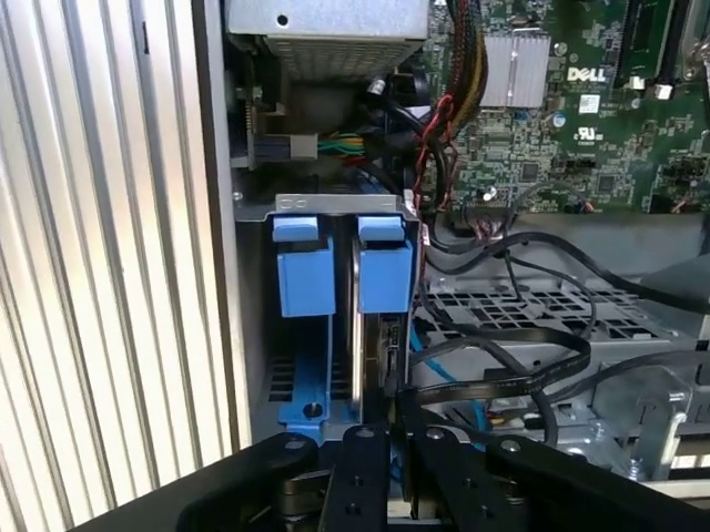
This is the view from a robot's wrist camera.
Question: Which sits further from the lens, the disk @ [373, 345] or the perforated cage @ [533, 305]?
(A) the disk (B) the perforated cage
Answer: B

Question: Length of the straight line joining the disk @ [373, 345] and the perforated cage @ [533, 305]?
(A) 0.302 metres (B) 0.166 metres
Answer: B

Question: Am I right that point [395, 170] is closer to the camera than point [254, 353], or not?
(A) No (B) Yes
Answer: A

Question: Estimate the distance from the camera to point [462, 206].
(A) 0.586 metres (B) 0.156 metres (C) 0.302 metres (D) 0.080 metres
Answer: C

Question: Give me the depth of point [572, 441].
(A) 0.242 metres (B) 0.498 metres
Answer: A

Question: Would point [427, 203] be more than 0.44 metres from the camera in this shot?
(A) No (B) Yes
Answer: A

Question: Depth to point [117, 156], please.
(A) 0.296 metres (B) 0.204 metres (C) 0.097 metres (D) 0.140 metres
Answer: A

Question: Tell me if point [393, 353] is nearer to the camera than 0.4 metres.
(A) Yes (B) No
Answer: A

